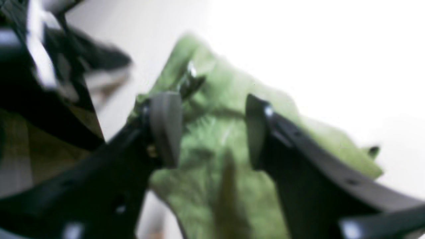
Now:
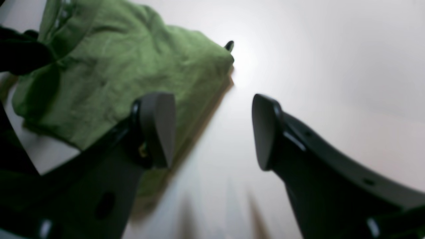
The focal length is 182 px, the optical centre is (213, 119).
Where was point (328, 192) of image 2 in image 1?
on the gripper
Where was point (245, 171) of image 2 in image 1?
out of view
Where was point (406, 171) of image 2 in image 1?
out of view
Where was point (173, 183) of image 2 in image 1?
out of view
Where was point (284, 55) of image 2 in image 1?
out of view
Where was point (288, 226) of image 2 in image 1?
out of view
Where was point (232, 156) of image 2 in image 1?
out of view
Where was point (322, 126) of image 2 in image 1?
out of view
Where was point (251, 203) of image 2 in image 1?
out of view
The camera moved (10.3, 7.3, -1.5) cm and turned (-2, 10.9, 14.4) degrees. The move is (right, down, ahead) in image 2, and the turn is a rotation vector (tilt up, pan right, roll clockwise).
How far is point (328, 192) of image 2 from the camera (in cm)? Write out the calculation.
In image 1: it moves with the camera, so can't triangulate
Estimated depth ~ 5.8 cm
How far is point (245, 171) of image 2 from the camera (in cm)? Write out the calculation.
In image 1: out of view, so can't triangulate
Estimated depth ~ 17.4 cm
